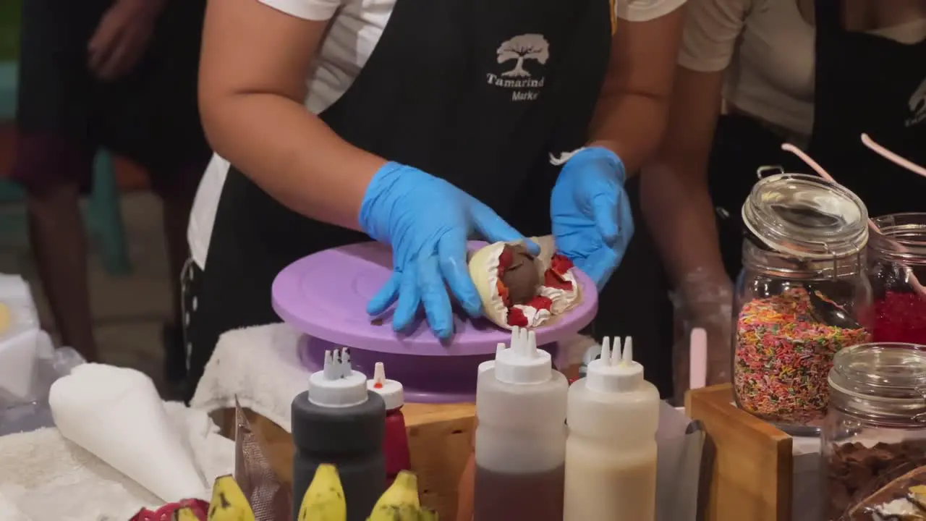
distance from camera to the wooden crate located at (425, 446) = 130 centimetres
Distance (the rotating cake stand located at (370, 339), the squeeze bottle located at (521, 435)) = 25 centimetres
range to the rotating cake stand = 139 centimetres
